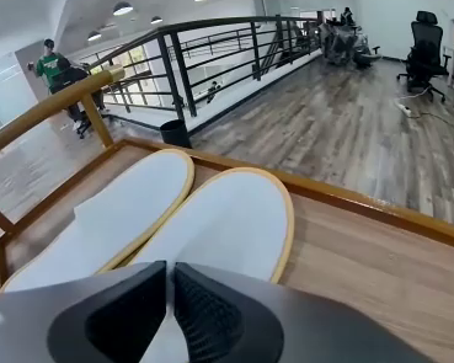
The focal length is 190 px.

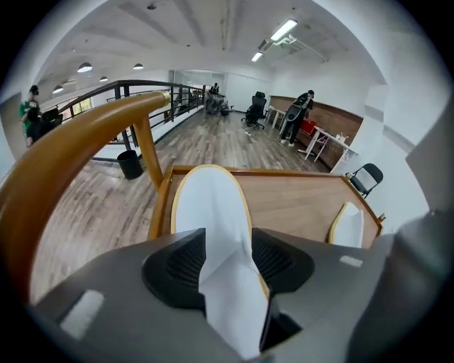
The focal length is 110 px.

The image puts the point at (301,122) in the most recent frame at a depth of 2.17 m.
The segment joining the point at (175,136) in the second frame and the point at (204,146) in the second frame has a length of 0.73 m.
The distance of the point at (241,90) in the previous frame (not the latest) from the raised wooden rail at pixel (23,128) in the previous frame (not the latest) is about 2.55 m.
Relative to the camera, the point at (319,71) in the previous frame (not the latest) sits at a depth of 3.08 m.
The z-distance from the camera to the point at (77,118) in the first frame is 2.09 m.
